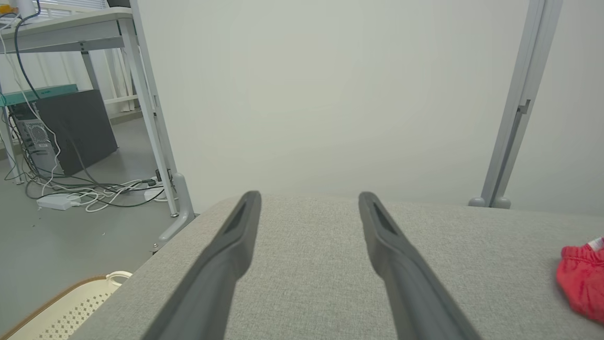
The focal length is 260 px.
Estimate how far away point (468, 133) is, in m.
0.622
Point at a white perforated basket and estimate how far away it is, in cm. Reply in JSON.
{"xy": [72, 306], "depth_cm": 52.5}
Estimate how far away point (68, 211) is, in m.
1.097
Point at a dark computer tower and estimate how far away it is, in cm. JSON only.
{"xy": [72, 113], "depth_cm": 142.6}
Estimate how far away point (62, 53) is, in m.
2.195
